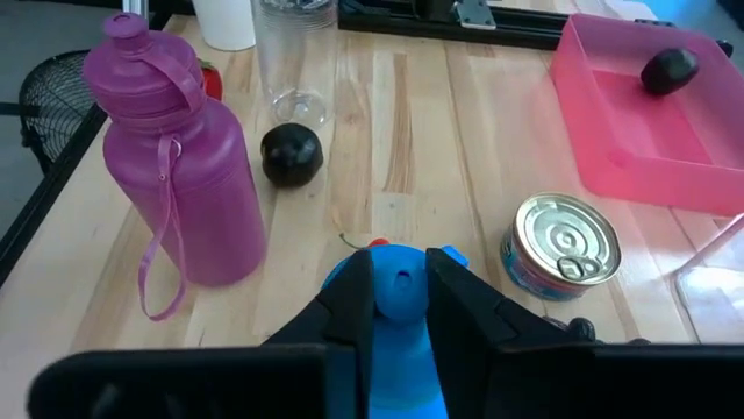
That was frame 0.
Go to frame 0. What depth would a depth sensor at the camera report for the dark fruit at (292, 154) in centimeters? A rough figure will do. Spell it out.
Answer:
thirty-three centimetres
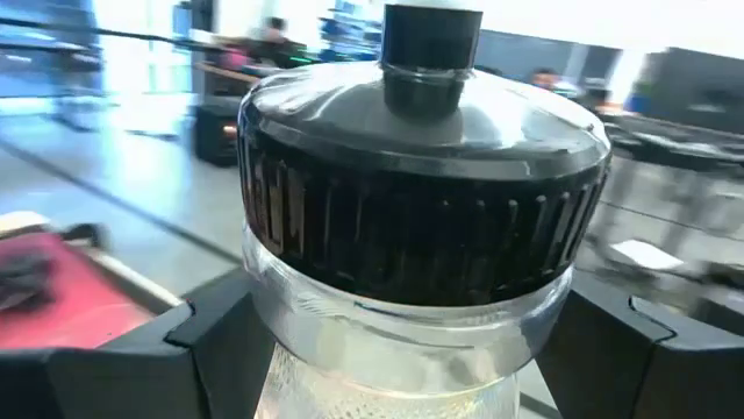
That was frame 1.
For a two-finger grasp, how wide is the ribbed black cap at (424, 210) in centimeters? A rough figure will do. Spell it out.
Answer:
four centimetres
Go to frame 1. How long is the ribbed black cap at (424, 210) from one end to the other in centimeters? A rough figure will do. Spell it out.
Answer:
six centimetres
